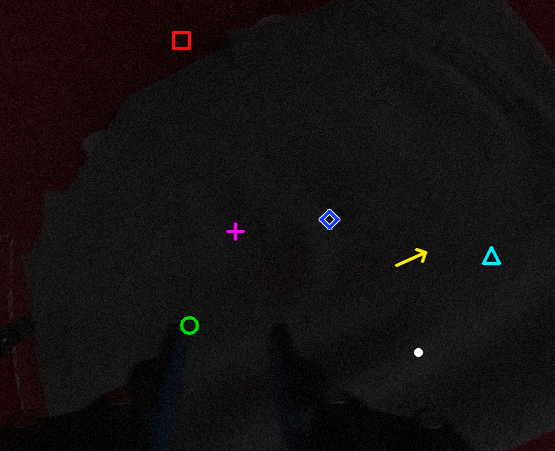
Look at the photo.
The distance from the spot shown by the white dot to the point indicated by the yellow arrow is 4.2 cm.
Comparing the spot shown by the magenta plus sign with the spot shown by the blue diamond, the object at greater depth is the spot shown by the magenta plus sign.
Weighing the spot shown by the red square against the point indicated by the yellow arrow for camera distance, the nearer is the point indicated by the yellow arrow.
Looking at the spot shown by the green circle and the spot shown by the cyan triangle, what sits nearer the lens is the spot shown by the cyan triangle.
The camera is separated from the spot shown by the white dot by 12.3 cm.
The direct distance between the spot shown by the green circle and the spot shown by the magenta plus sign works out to 5.9 cm.
